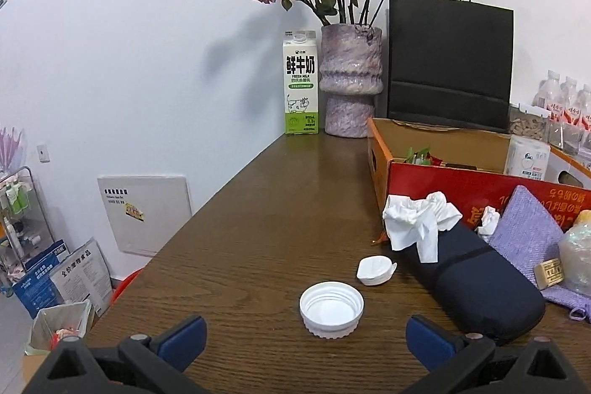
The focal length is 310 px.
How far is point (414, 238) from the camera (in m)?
0.231
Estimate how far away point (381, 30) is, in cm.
52.9
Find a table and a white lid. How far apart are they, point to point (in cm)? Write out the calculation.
Table: pixel (267, 212), depth ≈ 35.2 cm
White lid: pixel (331, 309), depth ≈ 19.8 cm
Gap in the image plane ≈ 9.7 cm
Depth gap = 35.2 - 19.8 = 15.4 cm
Distance = sqrt(gap in the image plane^2 + depth gap^2) = sqrt(9.7^2 + 15.4^2) = 18.2 cm
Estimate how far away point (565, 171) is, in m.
0.365
